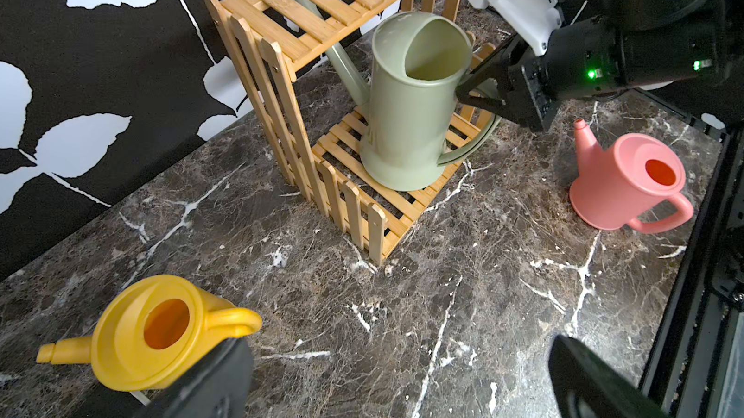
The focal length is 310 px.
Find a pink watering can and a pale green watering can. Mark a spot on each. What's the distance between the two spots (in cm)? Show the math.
Pink watering can: at (625, 184), depth ~ 41.9 cm
Pale green watering can: at (409, 121), depth ~ 36.6 cm
Difference in the image plane ~ 30.2 cm
Depth difference = 41.9 - 36.6 = 5.3 cm
Straight-line distance = sqrt(difference in the image plane**2 + depth difference**2) = sqrt(30.2**2 + 5.3**2) = 30.7 cm
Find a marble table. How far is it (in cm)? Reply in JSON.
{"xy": [442, 290], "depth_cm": 44.1}
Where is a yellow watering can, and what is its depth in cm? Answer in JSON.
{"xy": [154, 333], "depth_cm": 30.0}
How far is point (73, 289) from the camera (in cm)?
41.3
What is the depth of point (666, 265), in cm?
48.0
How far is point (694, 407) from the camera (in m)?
0.39
